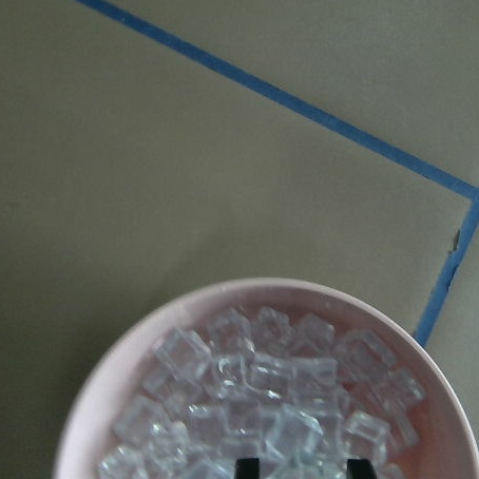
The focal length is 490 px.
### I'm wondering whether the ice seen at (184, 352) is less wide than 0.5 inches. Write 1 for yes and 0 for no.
0

